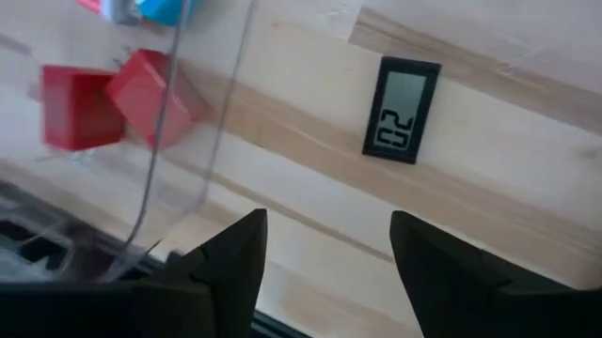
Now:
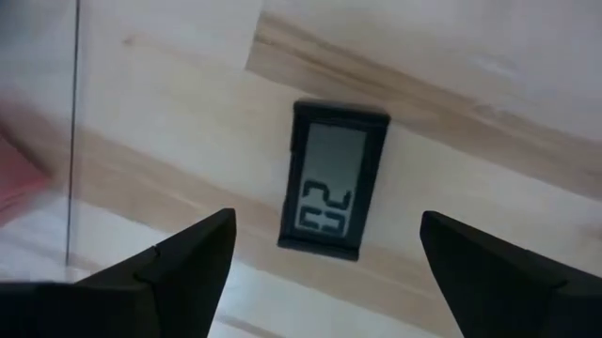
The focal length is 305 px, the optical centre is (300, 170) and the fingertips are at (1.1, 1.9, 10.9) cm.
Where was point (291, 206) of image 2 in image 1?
[372, 127]
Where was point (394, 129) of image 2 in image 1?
[443, 77]
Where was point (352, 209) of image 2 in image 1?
[413, 130]
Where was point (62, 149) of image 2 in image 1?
[221, 96]
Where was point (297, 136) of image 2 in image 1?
[380, 80]
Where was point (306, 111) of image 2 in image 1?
[387, 62]
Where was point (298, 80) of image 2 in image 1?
[383, 49]
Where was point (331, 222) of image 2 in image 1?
[398, 139]
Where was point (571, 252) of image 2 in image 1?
[571, 170]
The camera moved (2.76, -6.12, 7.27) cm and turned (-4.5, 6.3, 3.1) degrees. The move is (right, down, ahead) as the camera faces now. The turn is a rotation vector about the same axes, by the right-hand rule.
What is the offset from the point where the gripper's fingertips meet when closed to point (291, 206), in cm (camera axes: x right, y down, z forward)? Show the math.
Same point in image 1: (372, 127)
Lens distortion: small
Without the rotation = (372, 127) rotated by (4.5, -6.3, -3.1) degrees = (335, 100)
Parallax in y = 100 − 206 = -106 px
Pixels from centre = 100 − 170 = -70 px
Depth = (focal length × move down − pixels from centre × move ahead) / parallax = (305 × (-6.12) − (-70) × 7.27) / (-106) = (-1866.6 − (-508.9)) / (-106) = -1357.7 / (-106) = 12.8 cm
Right of the camera = (x − centre x) × depth / focal length = (291 − 300) × 12.8 / 305 = -0.4 cm
Down from the camera = (y − centre y) × depth / focal length = (206 − 170) × 12.8 / 305 = 1.5 cm
Offset = (right, down, depth) − fingertips = (-0.4, 1.5, 12.8) − (1.1, 1.9, 10.9) = (-1.5, -0.4, 1.9) cm
Is that point where the fingertips would close? no
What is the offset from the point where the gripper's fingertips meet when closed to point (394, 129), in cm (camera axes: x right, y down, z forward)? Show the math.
Same point in image 1: (443, 77)
Lens distortion: small
Without the rotation = (443, 77) rotated by (4.5, -6.3, -3.1) degrees = (402, 48)
Parallax in y = 48 − 129 = -81 px
Pixels from centre = 48 − 170 = -122 px
Depth = (focal length × move down − pixels from centre × move ahead) / parallax = (305 × (-6.12) − (-122) × 7.27) / (-81) = (-1866.6 − (-886.94)) / (-81) = -979.66 / (-81) = 12.1 cm
Right of the camera = (x − centre x) × depth / focal length = (394 − 300) × 12.1 / 305 = 3.7 cm
Down from the camera = (y − centre y) × depth / focal length = (129 − 170) × 12.1 / 305 = -1.6 cm
Offset = (right, down, depth) − fingertips = (3.7, -1.6, 12.1) − (1.1, 1.9, 10.9) = (2.6, -3.5, 1.2) cm
Is that point where the fingertips would close? no
